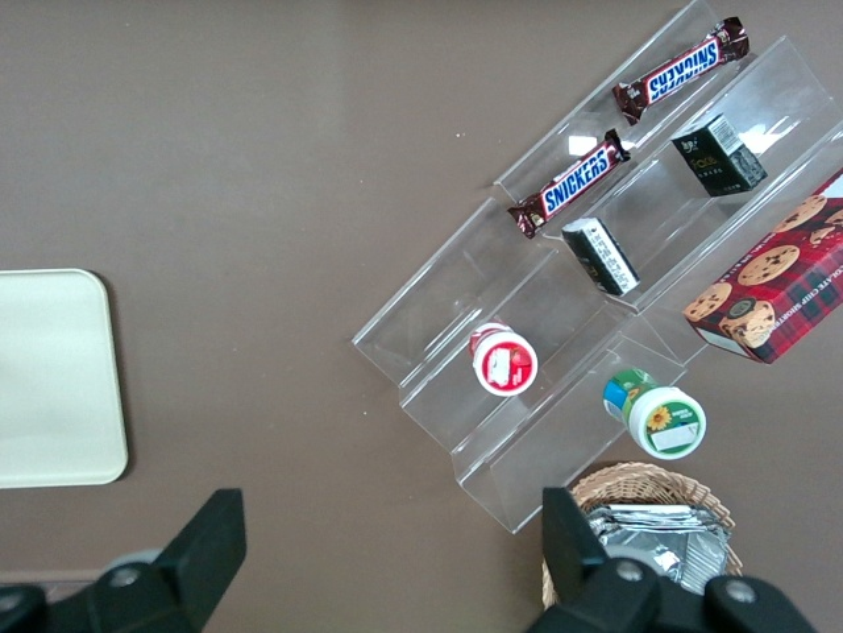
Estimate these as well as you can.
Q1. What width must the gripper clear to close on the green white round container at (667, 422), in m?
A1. Looks like 0.05 m.

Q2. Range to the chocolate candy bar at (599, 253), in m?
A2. Looks like 0.42 m.

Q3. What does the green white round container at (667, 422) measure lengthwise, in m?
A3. I'd say 0.09 m.

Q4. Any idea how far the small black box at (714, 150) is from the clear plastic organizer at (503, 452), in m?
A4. Somewhere around 0.34 m.

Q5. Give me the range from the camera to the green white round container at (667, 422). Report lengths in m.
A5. I'd estimate 0.37 m.

